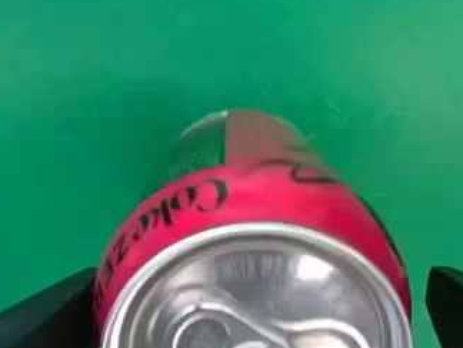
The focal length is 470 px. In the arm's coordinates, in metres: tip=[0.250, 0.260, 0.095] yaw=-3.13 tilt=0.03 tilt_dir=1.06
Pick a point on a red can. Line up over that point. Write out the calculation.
Red can: at (252, 331)
Where the gripper would land: (280, 295)
Offset right in the picture ≈ -0.008 m
Offset up in the picture ≈ 0.009 m, after correcting for the viewing angle (in raw pixels, the point is below the landing spot)
Picture right, in the arm's axes = (cos(yaw), sin(yaw)) = (cos(-3.13), sin(-3.13)) = (-1.000, -0.012)
Picture up, in the arm's axes = (-sin(yaw), cos(yaw)) = (0.012, -1.000)
Move = offset right × picture right + offset up × picture up = -0.008 × (-1.000, -0.012) + 0.009 × (0.012, -1.000) = (0.008, -0.009) m
Target = tip + move = (0.250, 0.260) + (0.008, -0.009) = (0.258, 0.251) m
Length of the move = √(0.008² + (-0.009)²) = 0.012 m
Lined up already (within 0.02 m)? 0.012 < 0.02, so yes
